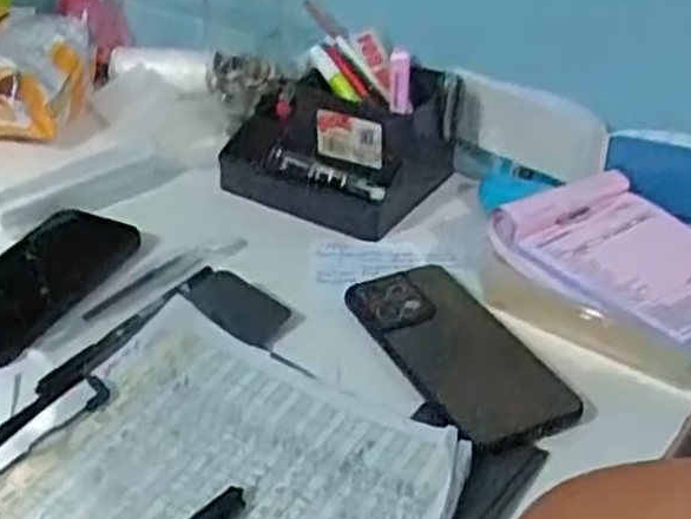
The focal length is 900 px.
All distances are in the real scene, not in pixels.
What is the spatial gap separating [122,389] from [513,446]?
0.720 ft

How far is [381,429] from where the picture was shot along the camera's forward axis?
0.483 meters

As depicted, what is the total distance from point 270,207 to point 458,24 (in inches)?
11.88

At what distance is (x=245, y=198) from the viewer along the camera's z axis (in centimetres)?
68.8

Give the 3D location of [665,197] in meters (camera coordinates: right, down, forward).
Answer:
(0.216, -0.042, 0.618)

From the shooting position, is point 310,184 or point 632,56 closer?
point 310,184

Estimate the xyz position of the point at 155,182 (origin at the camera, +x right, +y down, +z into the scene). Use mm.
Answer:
(-152, -62, 713)

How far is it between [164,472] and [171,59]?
0.463 m

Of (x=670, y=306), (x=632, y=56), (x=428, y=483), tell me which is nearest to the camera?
(x=428, y=483)

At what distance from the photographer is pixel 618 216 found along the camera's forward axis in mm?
602

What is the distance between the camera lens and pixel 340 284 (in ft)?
2.014

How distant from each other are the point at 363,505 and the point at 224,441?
0.089 m

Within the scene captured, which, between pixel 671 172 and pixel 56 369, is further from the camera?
pixel 671 172

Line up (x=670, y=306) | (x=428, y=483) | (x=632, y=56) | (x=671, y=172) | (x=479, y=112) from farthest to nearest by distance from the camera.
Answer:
(x=632, y=56), (x=479, y=112), (x=671, y=172), (x=670, y=306), (x=428, y=483)

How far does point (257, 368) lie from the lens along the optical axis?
524 mm

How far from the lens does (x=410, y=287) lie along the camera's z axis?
59.1cm

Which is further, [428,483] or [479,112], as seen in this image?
[479,112]

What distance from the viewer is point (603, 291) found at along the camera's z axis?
21.43 inches

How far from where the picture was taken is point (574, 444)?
537 mm

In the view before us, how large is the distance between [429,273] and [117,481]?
0.254m

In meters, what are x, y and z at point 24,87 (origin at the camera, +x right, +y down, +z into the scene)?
(-0.263, -0.140, 0.724)

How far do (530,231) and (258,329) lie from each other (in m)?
0.184

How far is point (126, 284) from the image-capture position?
0.596 meters
